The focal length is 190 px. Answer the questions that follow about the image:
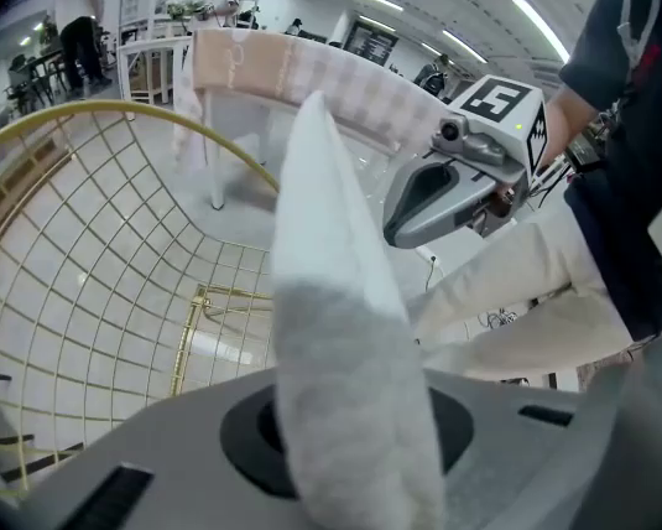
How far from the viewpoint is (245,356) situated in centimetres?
67.7

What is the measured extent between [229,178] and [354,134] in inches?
34.35

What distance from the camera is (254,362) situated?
0.671m

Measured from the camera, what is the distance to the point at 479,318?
114.1cm

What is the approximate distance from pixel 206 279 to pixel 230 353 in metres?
0.334

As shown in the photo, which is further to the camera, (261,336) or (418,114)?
(261,336)

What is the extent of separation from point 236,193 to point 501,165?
1178 millimetres

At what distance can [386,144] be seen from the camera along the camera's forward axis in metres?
0.559

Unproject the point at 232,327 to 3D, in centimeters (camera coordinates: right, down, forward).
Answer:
(-40.9, 25.5, 70.4)

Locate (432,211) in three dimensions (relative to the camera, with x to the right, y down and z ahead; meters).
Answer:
(0.085, -0.046, 0.142)

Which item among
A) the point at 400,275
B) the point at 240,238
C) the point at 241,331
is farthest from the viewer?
the point at 400,275

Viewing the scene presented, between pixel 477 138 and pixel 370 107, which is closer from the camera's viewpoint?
pixel 477 138

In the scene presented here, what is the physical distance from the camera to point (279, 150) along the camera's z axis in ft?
4.518

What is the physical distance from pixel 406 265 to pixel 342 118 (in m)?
0.938

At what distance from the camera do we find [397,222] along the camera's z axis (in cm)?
15.8

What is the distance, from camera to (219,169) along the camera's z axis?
2.443 ft

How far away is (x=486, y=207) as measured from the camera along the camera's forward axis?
15.8 centimetres

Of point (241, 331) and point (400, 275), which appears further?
point (400, 275)

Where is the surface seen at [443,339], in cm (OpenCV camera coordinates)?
(67.7, 45.4, 97.2)

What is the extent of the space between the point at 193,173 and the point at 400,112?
3.899 ft

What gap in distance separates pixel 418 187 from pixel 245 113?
98.8 centimetres

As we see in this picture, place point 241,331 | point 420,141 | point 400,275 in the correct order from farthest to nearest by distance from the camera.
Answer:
point 400,275, point 241,331, point 420,141

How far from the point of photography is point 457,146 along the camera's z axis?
0.140 meters
